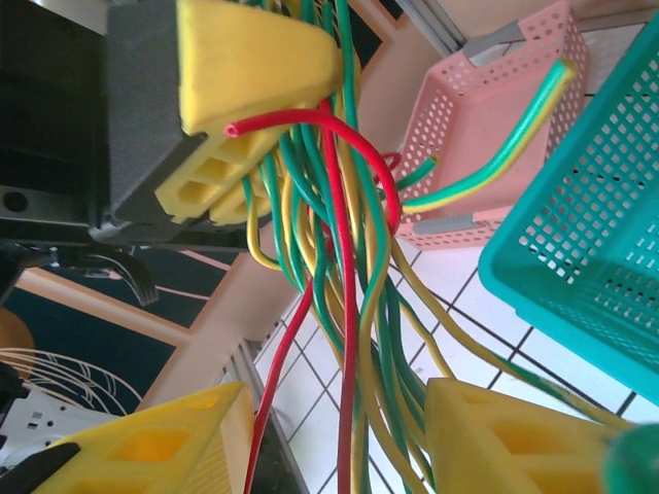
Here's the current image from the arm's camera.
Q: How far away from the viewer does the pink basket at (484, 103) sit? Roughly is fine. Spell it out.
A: sixty-one centimetres
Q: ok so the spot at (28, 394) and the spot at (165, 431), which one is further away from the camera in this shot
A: the spot at (28, 394)
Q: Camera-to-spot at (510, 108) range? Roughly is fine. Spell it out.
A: fifty-six centimetres
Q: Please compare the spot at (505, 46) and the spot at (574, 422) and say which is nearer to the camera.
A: the spot at (574, 422)
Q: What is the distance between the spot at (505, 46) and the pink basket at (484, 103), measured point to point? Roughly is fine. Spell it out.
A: nine centimetres
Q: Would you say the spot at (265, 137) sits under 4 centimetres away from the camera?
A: no
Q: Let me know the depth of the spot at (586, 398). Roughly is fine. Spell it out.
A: thirty-four centimetres
